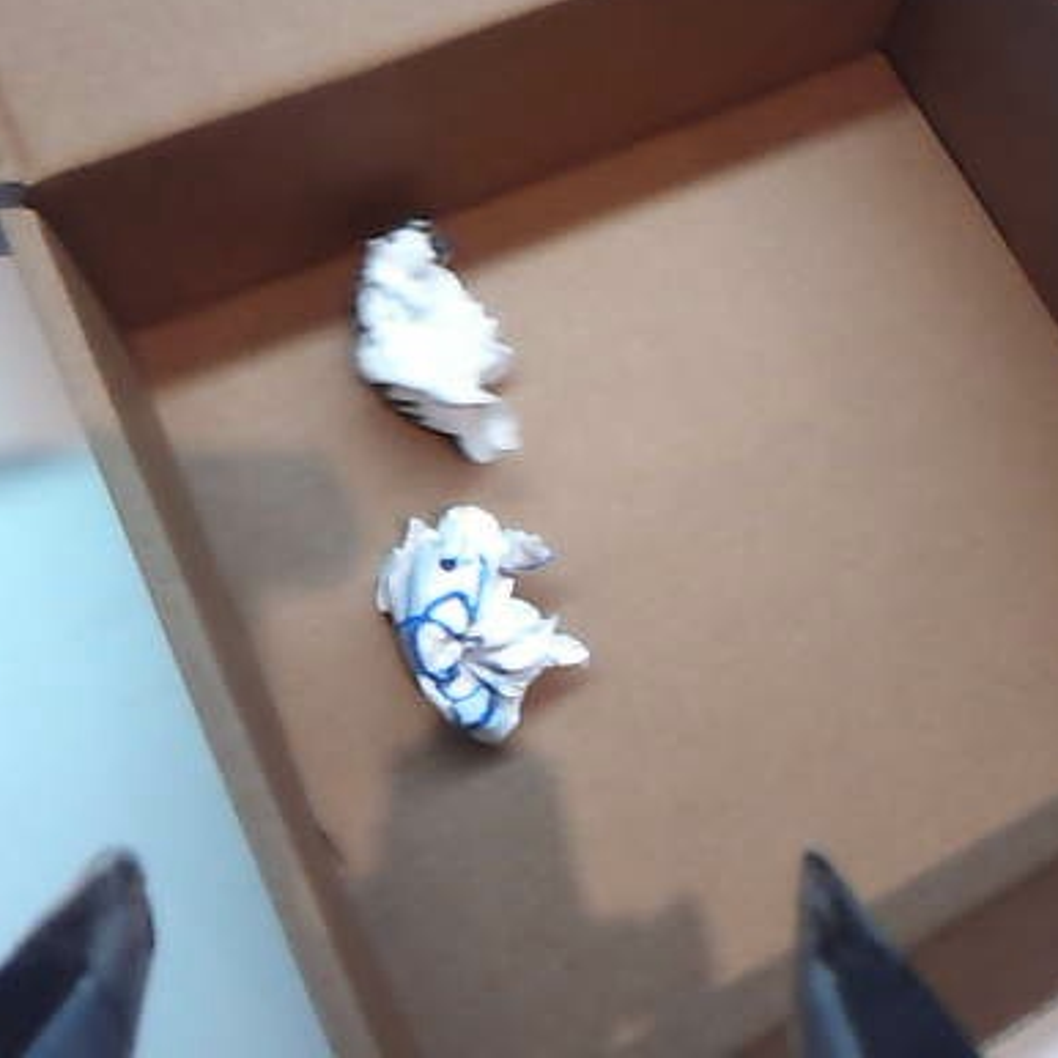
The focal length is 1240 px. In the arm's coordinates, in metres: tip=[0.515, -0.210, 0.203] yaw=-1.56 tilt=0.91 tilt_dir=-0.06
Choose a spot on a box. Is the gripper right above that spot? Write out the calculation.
Box: pixel (1001, 566)
Going straight down, the gripper lands at: (464, 921)
Error right in the picture: about 0.114 m
Error up in the picture: about 0.075 m
Picture right, in the arm's axes = (cos(yaw), sin(yaw)) = (cos(-1.56), sin(-1.56)) = (0.011, -1.000)
Picture up, in the arm's axes = (-sin(yaw), cos(yaw)) = (1.000, 0.011)
Move = error right * picture right + error up * picture up = 0.114 * (0.011, -1.000) + 0.075 * (1.000, 0.011) = (0.076, -0.113) m
New position = tip + move = (0.515, -0.210) + (0.076, -0.113) = (0.591, -0.323) m
Length of the move = sqrt(0.076^2 + (-0.113)^2) = 0.136 m
Lined up (within 0.02 m)? 0.136 >= 0.02, so no
